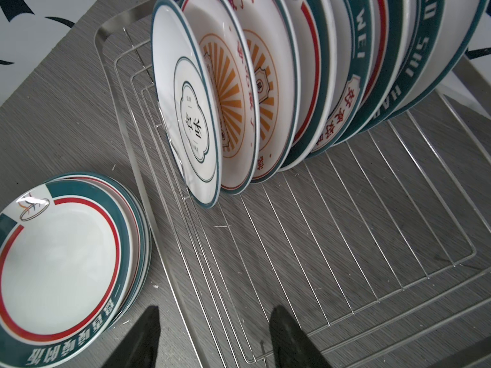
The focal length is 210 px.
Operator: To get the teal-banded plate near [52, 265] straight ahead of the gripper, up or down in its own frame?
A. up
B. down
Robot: B
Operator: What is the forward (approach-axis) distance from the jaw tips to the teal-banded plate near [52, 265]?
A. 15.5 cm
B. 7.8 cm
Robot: A
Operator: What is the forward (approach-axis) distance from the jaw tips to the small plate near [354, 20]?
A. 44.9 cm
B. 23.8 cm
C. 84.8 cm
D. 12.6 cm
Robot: D
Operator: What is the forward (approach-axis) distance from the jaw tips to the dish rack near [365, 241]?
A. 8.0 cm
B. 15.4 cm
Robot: B
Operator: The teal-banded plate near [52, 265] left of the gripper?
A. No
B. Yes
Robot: B
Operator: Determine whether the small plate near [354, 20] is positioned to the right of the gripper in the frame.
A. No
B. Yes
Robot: B
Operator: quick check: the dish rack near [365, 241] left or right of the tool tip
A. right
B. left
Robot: A
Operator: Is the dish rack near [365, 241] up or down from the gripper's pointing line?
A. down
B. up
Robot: A
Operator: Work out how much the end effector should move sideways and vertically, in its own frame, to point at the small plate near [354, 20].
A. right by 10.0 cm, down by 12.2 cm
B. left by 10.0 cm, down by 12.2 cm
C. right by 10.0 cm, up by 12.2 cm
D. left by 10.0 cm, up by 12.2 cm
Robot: C
